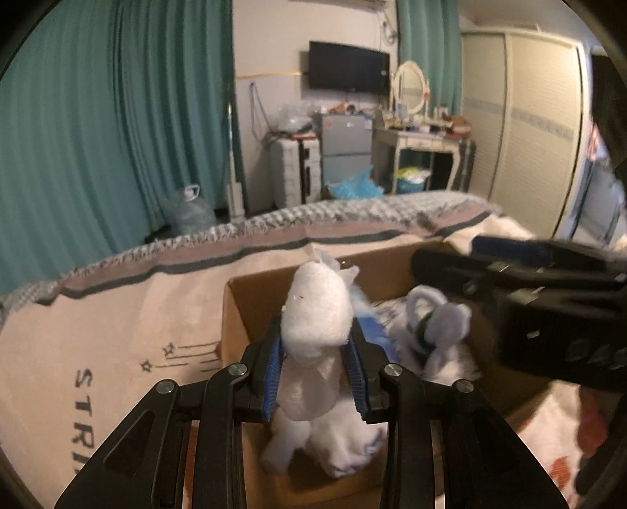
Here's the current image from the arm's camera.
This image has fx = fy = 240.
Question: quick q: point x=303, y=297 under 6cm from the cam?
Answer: No

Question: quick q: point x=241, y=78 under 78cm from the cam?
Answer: No

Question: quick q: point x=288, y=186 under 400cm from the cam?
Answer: Yes

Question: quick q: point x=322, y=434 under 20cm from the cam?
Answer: Yes

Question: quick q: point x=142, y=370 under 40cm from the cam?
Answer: Yes

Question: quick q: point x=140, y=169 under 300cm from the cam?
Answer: Yes

